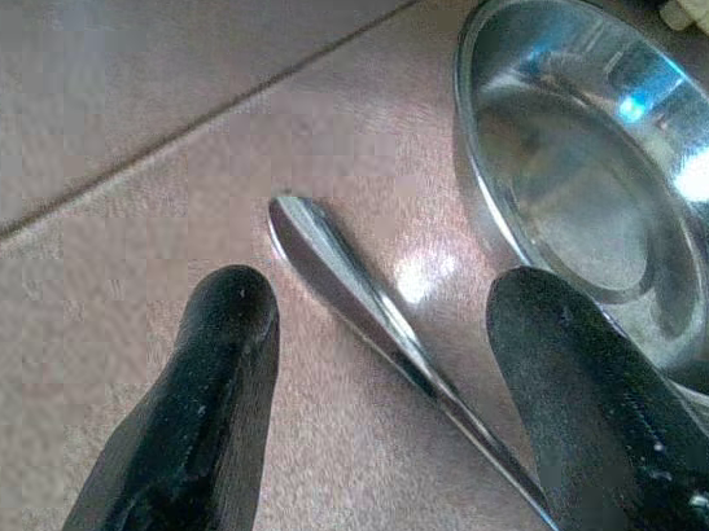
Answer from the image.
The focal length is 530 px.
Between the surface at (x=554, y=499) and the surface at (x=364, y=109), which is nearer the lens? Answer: surface at (x=554, y=499)
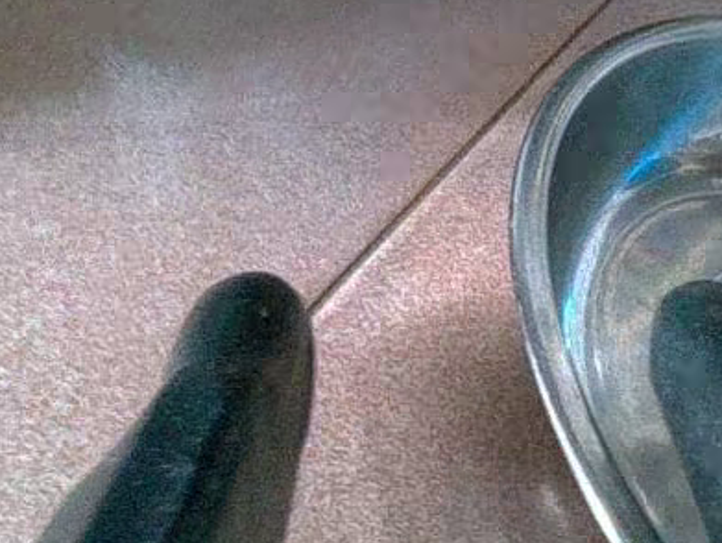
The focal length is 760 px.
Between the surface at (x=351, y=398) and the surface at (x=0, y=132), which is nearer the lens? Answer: surface at (x=351, y=398)
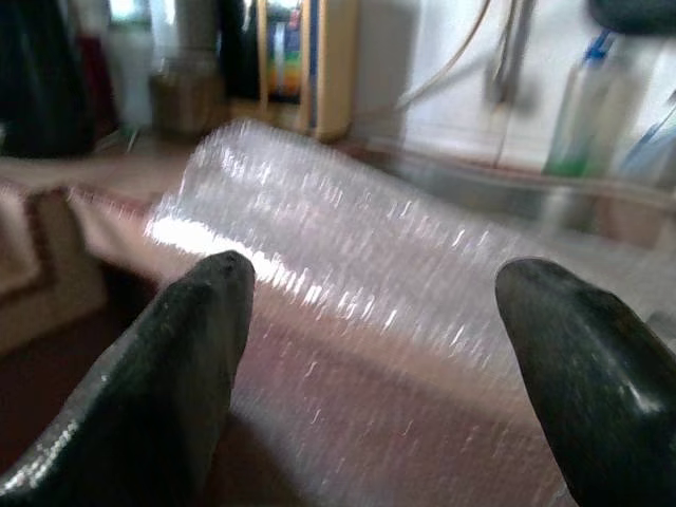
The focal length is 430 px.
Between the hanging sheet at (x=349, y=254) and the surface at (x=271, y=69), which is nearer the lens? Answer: hanging sheet at (x=349, y=254)
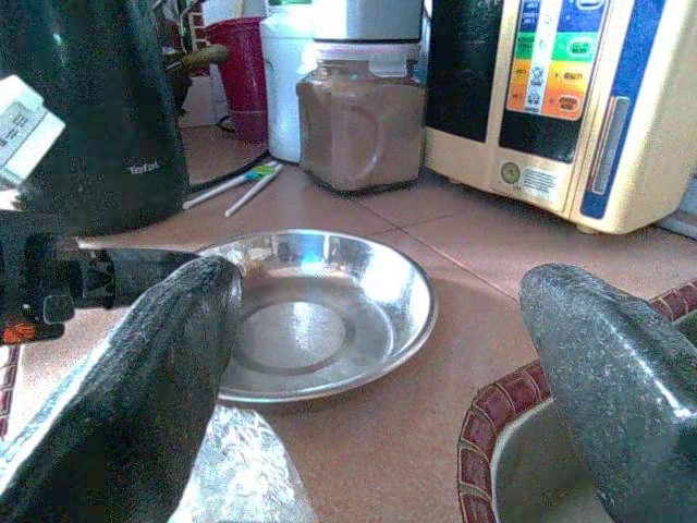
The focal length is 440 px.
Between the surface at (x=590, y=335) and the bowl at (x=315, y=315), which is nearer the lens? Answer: surface at (x=590, y=335)
